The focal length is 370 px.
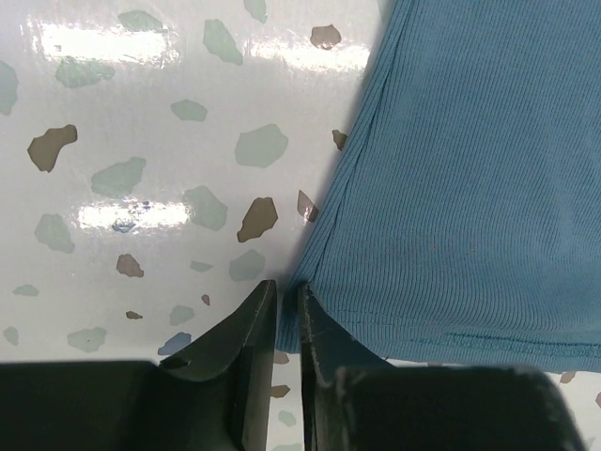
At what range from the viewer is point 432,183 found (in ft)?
0.481

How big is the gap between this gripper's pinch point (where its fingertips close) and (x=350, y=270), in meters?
0.028

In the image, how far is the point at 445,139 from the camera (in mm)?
141

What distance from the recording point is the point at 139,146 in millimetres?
126

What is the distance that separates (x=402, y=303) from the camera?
0.524 ft

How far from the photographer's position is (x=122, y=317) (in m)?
0.146

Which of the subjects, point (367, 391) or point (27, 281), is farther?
point (27, 281)

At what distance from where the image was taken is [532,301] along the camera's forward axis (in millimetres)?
168

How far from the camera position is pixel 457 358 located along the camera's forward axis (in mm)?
178

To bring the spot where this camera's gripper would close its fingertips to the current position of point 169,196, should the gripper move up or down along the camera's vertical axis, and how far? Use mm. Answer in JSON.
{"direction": "up", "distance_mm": 36}

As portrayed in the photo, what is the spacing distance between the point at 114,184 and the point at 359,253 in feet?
0.315

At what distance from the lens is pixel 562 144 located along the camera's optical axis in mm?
149

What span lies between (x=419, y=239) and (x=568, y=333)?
0.104 m

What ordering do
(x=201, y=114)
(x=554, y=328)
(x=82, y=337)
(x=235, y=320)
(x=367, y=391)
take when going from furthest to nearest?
(x=554, y=328)
(x=82, y=337)
(x=201, y=114)
(x=235, y=320)
(x=367, y=391)

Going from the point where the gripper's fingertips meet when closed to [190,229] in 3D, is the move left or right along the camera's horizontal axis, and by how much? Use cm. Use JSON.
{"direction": "left", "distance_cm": 3.6}

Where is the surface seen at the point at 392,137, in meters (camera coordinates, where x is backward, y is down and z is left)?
(-0.137, -0.034, -0.032)

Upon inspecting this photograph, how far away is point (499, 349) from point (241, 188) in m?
0.148

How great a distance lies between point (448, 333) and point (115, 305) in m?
0.147

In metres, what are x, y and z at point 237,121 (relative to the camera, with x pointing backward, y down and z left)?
(-0.128, -0.037, 0.024)

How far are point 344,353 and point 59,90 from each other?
0.119 meters

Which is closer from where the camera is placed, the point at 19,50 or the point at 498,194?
the point at 19,50

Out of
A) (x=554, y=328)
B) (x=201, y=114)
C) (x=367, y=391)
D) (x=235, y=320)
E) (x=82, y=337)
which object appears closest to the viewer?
(x=367, y=391)

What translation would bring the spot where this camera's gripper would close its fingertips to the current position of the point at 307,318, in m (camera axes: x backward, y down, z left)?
(0.047, 0.001, -0.008)

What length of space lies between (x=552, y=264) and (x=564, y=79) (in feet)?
0.264

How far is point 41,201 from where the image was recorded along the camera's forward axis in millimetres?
127

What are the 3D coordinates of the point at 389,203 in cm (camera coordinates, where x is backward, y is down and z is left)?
(-14.7, -1.0, -3.3)

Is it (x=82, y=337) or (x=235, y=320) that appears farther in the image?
(x=82, y=337)
